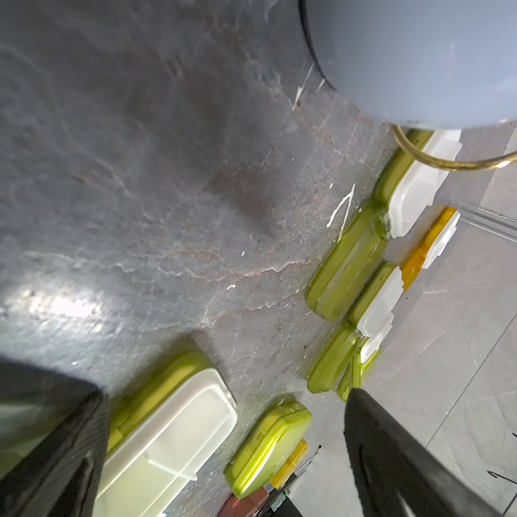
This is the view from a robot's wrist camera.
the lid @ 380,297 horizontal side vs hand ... right
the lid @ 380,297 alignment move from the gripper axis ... right: 5.6 inches, down: 2.8 inches
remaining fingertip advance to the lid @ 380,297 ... 6.1 inches
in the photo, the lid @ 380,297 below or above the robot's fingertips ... above
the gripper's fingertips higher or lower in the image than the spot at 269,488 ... higher
